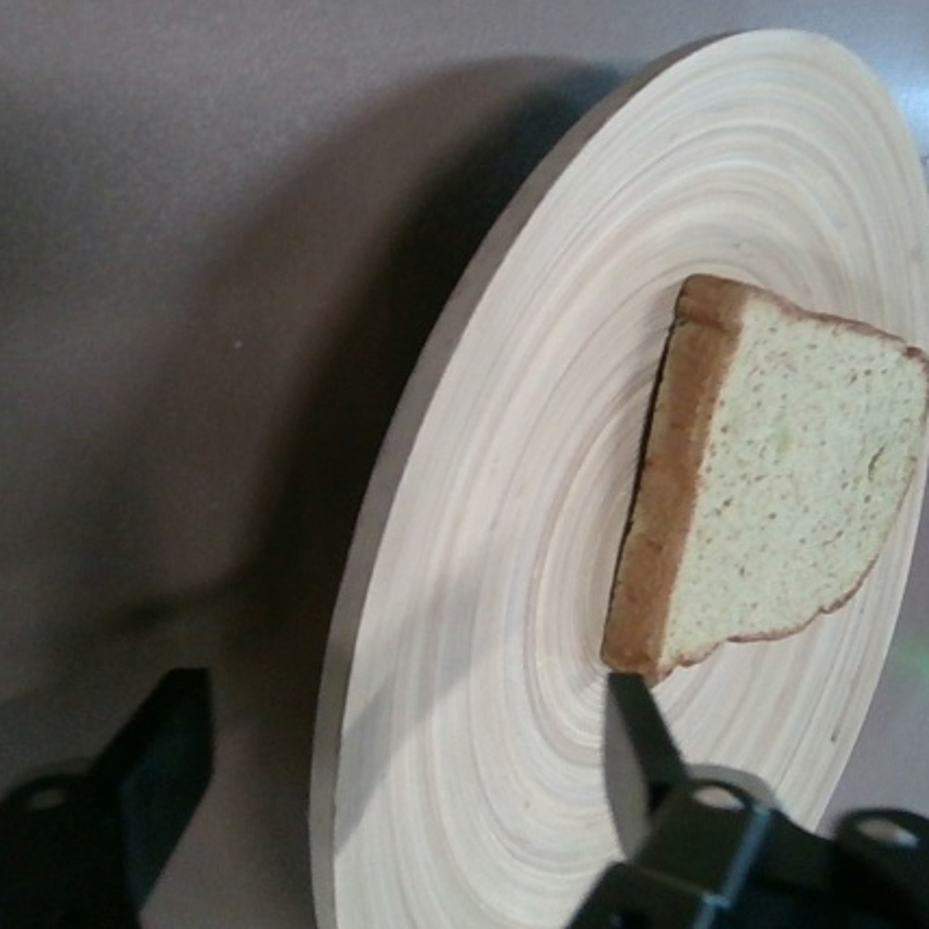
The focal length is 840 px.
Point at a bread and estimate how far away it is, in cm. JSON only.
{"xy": [791, 472], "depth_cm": 26.7}
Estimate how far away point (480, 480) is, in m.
0.178
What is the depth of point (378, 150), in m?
0.179
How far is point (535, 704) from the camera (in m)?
0.231
